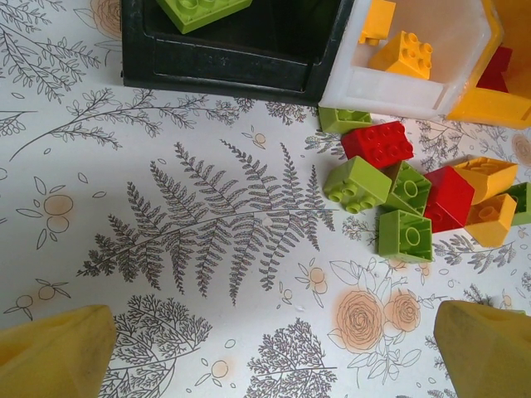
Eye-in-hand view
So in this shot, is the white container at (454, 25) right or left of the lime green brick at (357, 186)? right
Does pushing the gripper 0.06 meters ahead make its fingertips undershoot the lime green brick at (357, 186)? yes
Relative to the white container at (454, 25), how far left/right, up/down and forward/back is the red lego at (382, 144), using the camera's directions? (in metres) left by 0.056 meters, down by 0.092 meters, back by 0.004 meters
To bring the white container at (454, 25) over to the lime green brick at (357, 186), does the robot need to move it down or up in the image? down
